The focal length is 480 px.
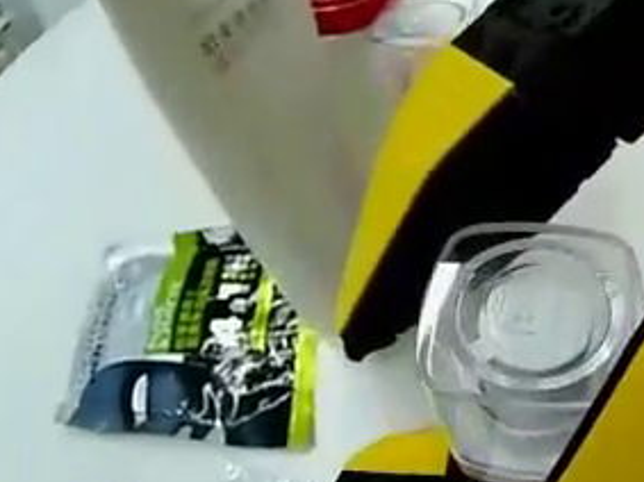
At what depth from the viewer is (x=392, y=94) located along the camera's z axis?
12.6 centimetres

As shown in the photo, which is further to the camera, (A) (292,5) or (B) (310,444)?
(B) (310,444)

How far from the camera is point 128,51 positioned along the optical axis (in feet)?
0.28

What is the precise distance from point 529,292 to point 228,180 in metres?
0.07

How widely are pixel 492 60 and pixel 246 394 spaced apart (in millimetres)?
178

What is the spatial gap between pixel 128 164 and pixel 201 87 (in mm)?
294

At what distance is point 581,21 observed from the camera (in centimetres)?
5.4

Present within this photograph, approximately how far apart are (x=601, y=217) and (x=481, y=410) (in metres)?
0.18

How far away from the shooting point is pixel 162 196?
1.027 feet

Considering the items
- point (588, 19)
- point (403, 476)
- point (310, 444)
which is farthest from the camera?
point (310, 444)

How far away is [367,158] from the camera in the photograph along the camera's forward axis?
0.14 metres

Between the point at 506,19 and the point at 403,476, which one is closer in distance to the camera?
the point at 506,19

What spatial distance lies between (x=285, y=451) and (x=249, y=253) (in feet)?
0.34

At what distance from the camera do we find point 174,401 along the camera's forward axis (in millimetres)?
213

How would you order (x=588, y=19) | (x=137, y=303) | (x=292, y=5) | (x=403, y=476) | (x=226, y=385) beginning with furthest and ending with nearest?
(x=137, y=303) > (x=226, y=385) > (x=292, y=5) > (x=403, y=476) > (x=588, y=19)

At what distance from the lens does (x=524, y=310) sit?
0.06 meters

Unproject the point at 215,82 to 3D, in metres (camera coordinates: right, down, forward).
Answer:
(-0.024, -0.031, 0.095)

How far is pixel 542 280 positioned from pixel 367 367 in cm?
14.3

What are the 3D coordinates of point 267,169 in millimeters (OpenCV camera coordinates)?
(-13, -16, 114)

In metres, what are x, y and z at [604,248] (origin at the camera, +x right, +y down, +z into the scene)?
(0.037, 0.001, 0.056)

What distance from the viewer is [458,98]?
0.07m

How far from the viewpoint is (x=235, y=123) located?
102mm
